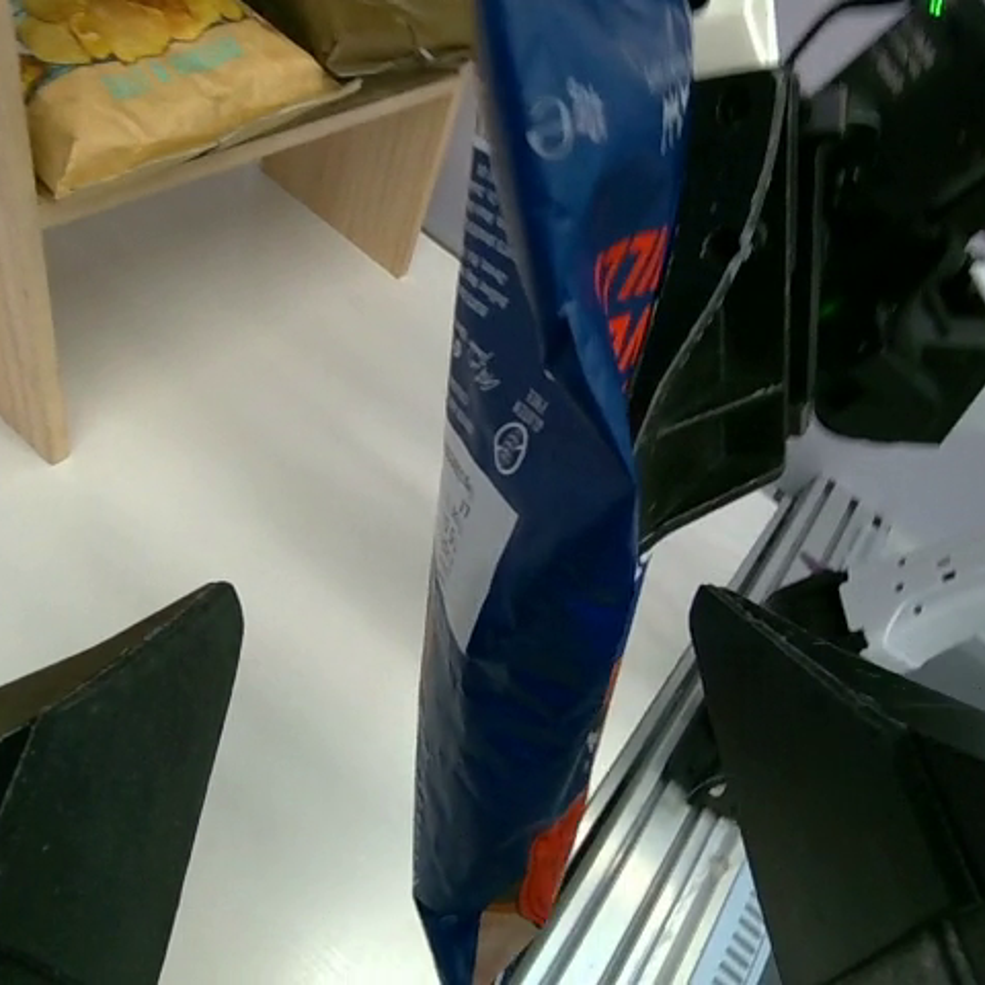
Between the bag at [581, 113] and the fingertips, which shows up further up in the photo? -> the bag at [581, 113]
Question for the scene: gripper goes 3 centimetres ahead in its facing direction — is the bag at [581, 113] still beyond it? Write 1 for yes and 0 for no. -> 0
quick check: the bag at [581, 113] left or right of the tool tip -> right
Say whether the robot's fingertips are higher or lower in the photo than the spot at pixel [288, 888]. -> higher
